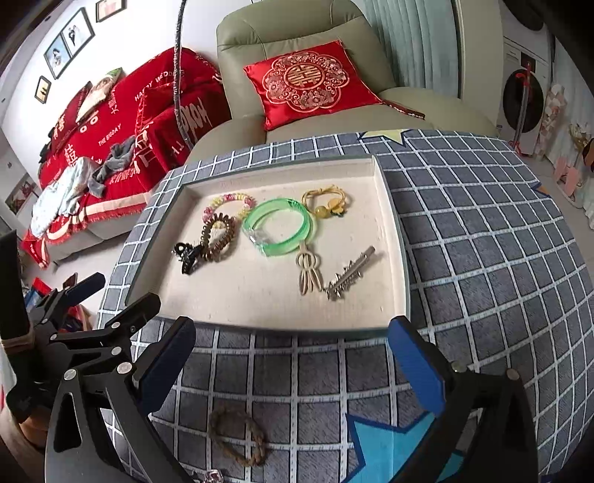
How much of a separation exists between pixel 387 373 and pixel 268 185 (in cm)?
27.0

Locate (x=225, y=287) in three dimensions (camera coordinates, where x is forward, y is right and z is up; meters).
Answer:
(0.230, -0.068, -0.035)

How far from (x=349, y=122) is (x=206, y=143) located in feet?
1.419

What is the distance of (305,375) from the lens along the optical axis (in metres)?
0.166

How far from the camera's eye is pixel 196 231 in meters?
0.293

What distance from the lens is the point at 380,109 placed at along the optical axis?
56.6cm

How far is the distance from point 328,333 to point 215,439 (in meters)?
0.141

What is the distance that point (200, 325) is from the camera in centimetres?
19.1

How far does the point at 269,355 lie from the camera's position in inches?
7.19

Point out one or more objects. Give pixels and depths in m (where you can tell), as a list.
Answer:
- round table [483,260]: 0.174 m
- brown braided band [238,435]
- shallow cream tray [394,238]: 0.194 m
- silver clip [351,275]: 0.199 m
- green bangle [280,227]
- yellow hair tie [327,203]

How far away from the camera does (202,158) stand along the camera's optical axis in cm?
56.0

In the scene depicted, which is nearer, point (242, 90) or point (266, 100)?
point (266, 100)

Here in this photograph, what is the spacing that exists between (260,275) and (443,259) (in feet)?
0.609

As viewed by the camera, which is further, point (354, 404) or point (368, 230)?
point (368, 230)

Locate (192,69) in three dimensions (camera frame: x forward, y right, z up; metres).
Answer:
(0.932, -0.587, 1.093)

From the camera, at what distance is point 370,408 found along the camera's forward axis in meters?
0.138

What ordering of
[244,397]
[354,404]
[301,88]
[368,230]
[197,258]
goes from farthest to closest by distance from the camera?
[301,88] > [197,258] > [368,230] > [244,397] > [354,404]

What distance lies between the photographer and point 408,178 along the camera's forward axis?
0.262 m
